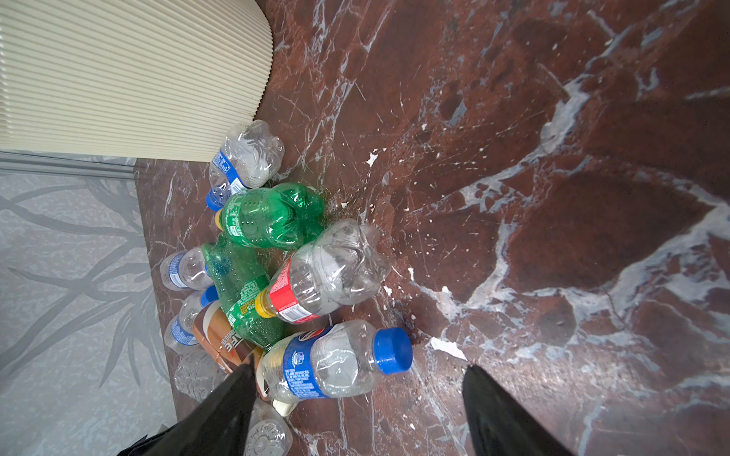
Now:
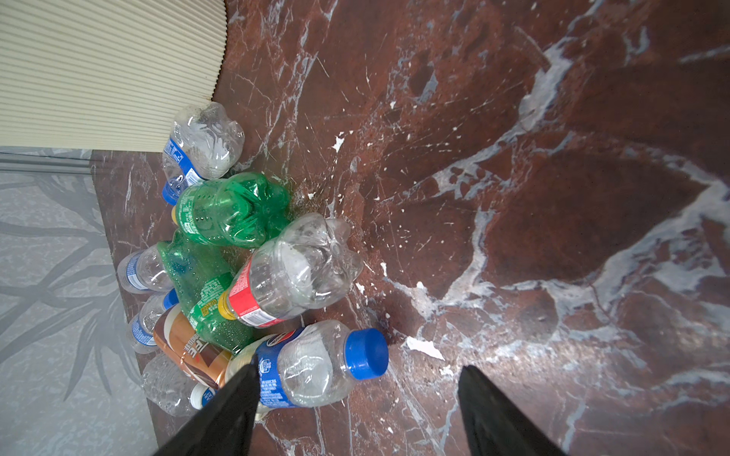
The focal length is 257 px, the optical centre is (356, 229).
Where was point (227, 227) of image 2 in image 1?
[271, 230]
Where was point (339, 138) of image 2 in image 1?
[373, 154]
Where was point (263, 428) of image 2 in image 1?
[287, 422]
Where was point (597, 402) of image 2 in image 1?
[613, 403]
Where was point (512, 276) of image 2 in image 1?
[533, 283]
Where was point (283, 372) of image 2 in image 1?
[316, 364]
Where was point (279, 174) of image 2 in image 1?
[314, 185]
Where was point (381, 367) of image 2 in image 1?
[407, 363]
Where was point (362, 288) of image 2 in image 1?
[389, 291]
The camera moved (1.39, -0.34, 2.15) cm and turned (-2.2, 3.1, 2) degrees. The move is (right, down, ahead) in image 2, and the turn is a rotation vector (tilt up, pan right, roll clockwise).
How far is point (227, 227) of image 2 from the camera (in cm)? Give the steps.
In image 1: (271, 230)
Lens distortion: small
Without the rotation = (271, 230) rotated by (2.2, -3.1, -2) degrees = (255, 223)
Shift in x = 255 - 227 = 28 px
Pixels from centre = 255 - 356 = -101 px
Depth = (focal length * move right - pixels from centre * move ahead) / shift = (257 * 1.39 - (-101) * 2.15) / 28 = (357.23 - (-217.15)) / 28 = 574.38 / 28 = 20.5 cm
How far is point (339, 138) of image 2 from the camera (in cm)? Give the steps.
In image 1: (373, 154)
Lens distortion: small
Without the rotation = (373, 154) rotated by (2.2, -3.1, -2) degrees = (356, 143)
Shift in x = 356 - 339 = 17 px
Pixels from centre = 356 - 356 = 0 px
Depth = (focal length * move right - pixels from centre * move ahead) / shift = (257 * 1.39 - 0 * 2.15) / 17 = (357.23 - 0) / 17 = 357.23 / 17 = 21.0 cm
